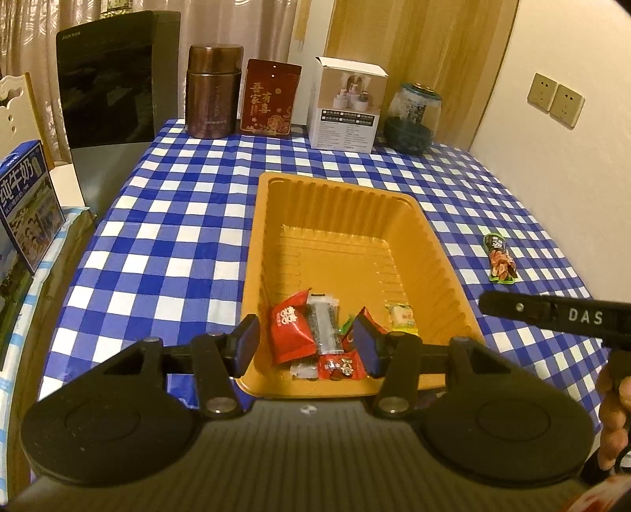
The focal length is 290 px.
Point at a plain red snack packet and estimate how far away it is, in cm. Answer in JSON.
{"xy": [292, 340], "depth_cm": 23.2}
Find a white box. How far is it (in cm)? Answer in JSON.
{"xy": [349, 89], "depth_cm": 50.9}
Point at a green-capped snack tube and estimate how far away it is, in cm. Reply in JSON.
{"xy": [503, 272], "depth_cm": 37.8}
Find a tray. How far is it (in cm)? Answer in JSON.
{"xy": [364, 246], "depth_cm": 39.7}
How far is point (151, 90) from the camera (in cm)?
60.7
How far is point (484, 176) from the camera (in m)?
0.674
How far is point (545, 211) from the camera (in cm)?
53.1
